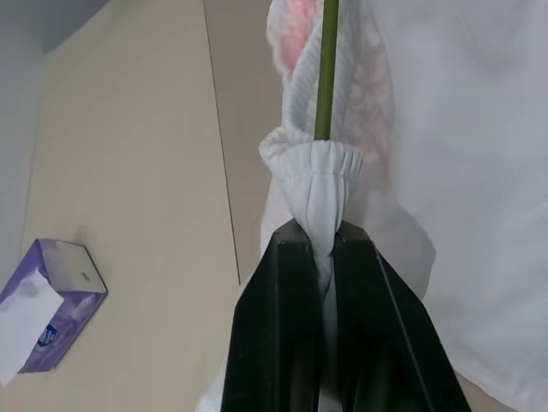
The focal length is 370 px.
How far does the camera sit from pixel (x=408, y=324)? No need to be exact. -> 6 centimeters
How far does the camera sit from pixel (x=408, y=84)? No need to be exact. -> 26 centimeters
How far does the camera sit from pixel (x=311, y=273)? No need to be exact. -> 7 centimeters
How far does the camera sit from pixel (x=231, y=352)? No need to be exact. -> 6 centimeters
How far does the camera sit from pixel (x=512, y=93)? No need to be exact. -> 22 centimeters
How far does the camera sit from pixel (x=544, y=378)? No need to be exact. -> 18 centimeters
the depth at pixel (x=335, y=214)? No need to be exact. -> 8 centimeters
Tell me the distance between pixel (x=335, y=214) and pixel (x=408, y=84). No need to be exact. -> 22 centimeters
